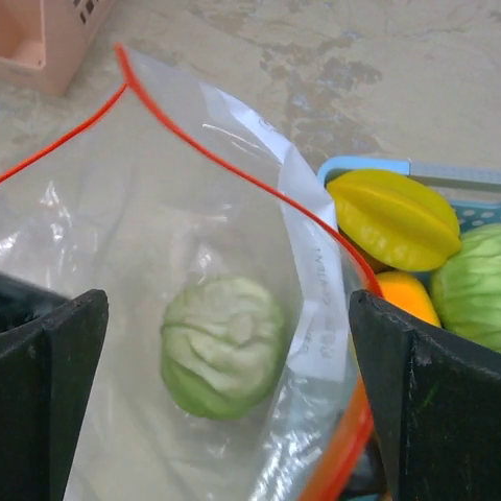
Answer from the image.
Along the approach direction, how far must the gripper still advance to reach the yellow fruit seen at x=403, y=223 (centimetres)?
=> 10.6 cm
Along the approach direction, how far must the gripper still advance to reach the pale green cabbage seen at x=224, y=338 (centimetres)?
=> 4.1 cm
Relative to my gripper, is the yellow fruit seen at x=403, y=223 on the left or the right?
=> Right
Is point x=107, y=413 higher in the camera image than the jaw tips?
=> No
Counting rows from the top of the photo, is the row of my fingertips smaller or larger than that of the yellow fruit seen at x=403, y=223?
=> Larger
